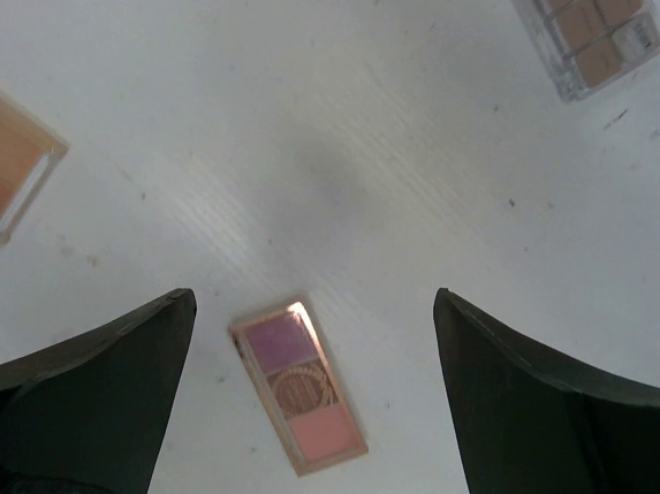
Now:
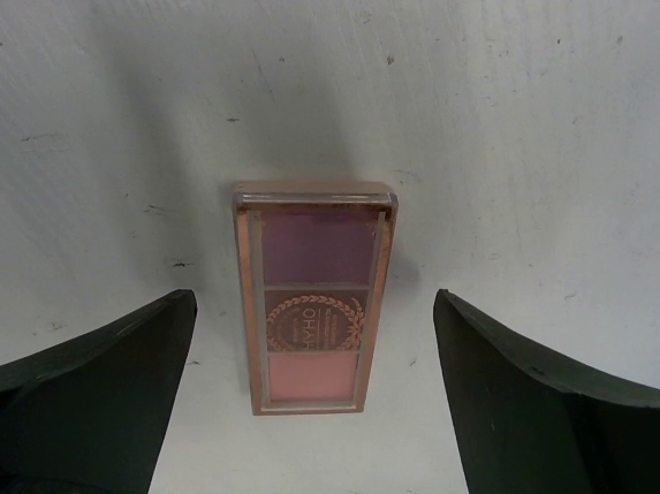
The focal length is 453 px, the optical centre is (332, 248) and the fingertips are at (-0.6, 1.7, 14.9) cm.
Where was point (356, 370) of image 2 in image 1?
[346, 418]
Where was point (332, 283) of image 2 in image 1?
[298, 360]
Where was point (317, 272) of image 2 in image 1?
[284, 353]
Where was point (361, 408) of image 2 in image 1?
[366, 449]
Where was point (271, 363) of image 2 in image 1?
[289, 427]
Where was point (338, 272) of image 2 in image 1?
[294, 349]
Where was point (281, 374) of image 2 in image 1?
[299, 435]
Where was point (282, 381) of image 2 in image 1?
[303, 441]
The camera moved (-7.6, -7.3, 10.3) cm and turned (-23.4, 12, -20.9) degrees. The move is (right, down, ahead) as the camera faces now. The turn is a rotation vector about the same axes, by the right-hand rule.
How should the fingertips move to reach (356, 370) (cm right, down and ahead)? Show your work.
Match in image 1: (346, 418)
Lens distortion: small
With the camera's turn undone = (346, 418) rotated by (23.4, -12, 20.9) degrees = (226, 208)
Parallax in y = 208 - 370 = -162 px
Pixels from centre = 208 - 248 = -40 px
Depth = (focal length * move down - pixels from centre * move ahead) / parallax = (453 * (-7.3) - (-40) * 10.3) / (-162) = (-3306.9 - (-412)) / (-162) = -2894.9 / (-162) = 17.9 cm
Right of the camera = (x - centre x) * depth / focal length = (356 - 332) * 17.9 / 453 = 0.9 cm
Down from the camera = (y - centre y) * depth / focal length = (370 - 248) * 17.9 / 453 = 4.8 cm
Offset = (right, down, depth) - fingertips = (0.9, 4.8, 17.9) - (-0.6, 1.7, 14.9) = (1.5, 3.1, 3.0) cm
Would closing now pinch that exact spot? no
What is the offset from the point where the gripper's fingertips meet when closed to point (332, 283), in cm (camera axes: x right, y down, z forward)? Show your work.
Match in image 1: (298, 360)
Lens distortion: small
With the camera's turn undone = (298, 360) rotated by (23.4, -12, 20.9) degrees = (196, 138)
Parallax in y = 138 - 283 = -145 px
Pixels from centre = 138 - 248 = -110 px
Depth = (focal length * move down - pixels from centre * move ahead) / parallax = (453 * (-7.3) - (-110) * 10.3) / (-145) = (-3306.9 - (-1133)) / (-145) = -2173.9 / (-145) = 15.0 cm
Right of the camera = (x - centre x) * depth / focal length = (332 - 332) * 15.0 / 453 = 0.0 cm
Down from the camera = (y - centre y) * depth / focal length = (283 - 248) * 15.0 / 453 = 1.2 cm
Offset = (right, down, depth) - fingertips = (0.0, 1.2, 15.0) - (-0.6, 1.7, 14.9) = (0.6, -0.5, 0.1) cm
Would closing now pinch that exact spot? yes
